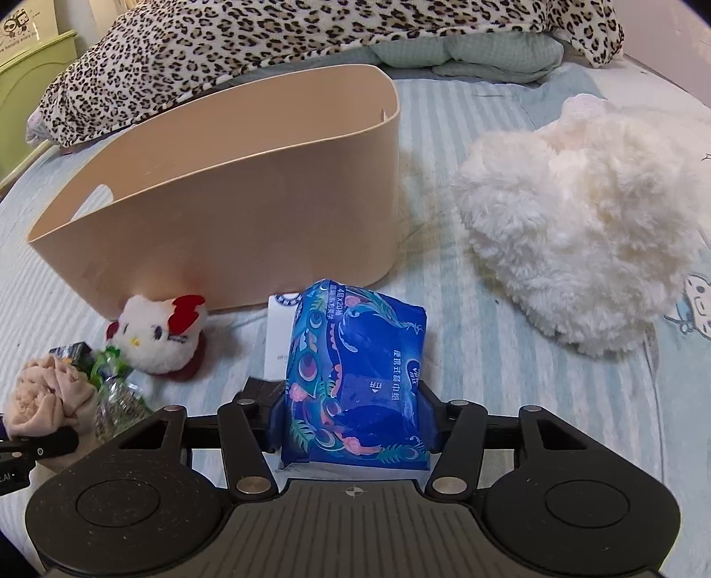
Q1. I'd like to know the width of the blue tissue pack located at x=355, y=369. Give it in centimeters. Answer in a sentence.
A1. The span of the blue tissue pack located at x=355, y=369 from edge to edge is 5.2 cm.

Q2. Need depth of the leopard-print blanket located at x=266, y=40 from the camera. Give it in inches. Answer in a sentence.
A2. The distance between the lens and the leopard-print blanket located at x=266, y=40 is 17.5 in.

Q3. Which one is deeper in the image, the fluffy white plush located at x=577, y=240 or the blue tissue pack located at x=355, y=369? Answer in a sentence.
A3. As for the blue tissue pack located at x=355, y=369 and the fluffy white plush located at x=577, y=240, the farther away is the fluffy white plush.

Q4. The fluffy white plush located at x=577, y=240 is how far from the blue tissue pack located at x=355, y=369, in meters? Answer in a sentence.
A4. Measured point to point, the blue tissue pack located at x=355, y=369 and the fluffy white plush located at x=577, y=240 are 0.134 m apart.

